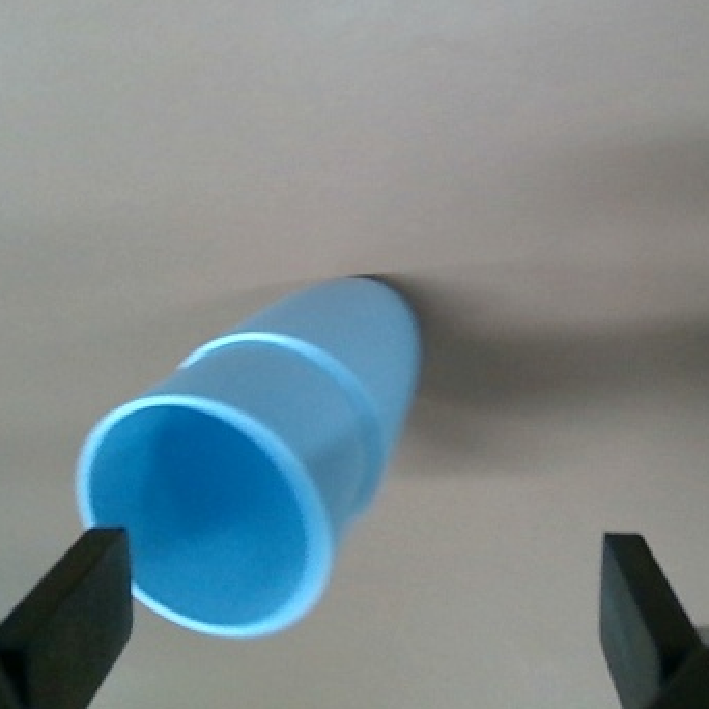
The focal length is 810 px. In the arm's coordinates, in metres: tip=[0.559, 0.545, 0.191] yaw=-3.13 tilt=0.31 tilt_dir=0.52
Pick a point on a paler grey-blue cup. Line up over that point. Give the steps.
Paler grey-blue cup: at (239, 469)
Where the gripper would land: (516, 283)
Gap right in the image ≈ -0.080 m
Gap up in the image ≈ -0.042 m
Image right, in the arm's axes = (cos(yaw), sin(yaw)) = (cos(-3.13), sin(-3.13)) = (-1.000, -0.012)
Image up, in the arm's axes = (-sin(yaw), cos(yaw)) = (0.012, -1.000)
Move = gap right × image right + gap up × image up = -0.080 × (-1.000, -0.012) + (-0.042) × (0.012, -1.000) = (0.079, 0.043) m
Goal = tip + move = (0.559, 0.545) + (0.079, 0.043) = (0.638, 0.588) m
Length of the move = √(0.079² + 0.043²) = 0.090 m
Lined up before the move (within 0.02 m)? 0.090 ≥ 0.02, so no
